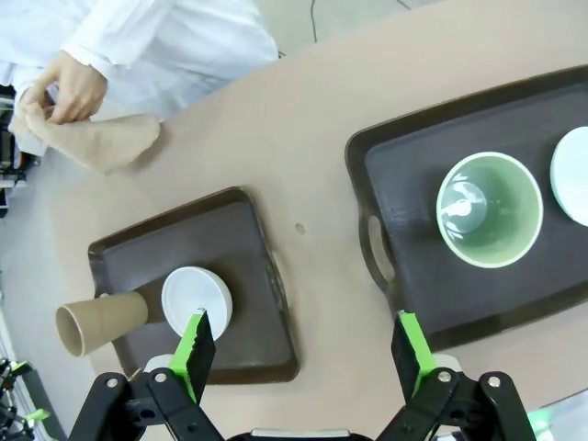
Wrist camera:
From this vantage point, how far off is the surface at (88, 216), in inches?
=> 23.5
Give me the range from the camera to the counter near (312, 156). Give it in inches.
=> 17.1
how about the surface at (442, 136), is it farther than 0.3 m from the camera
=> yes
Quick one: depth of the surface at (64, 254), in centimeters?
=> 64.1
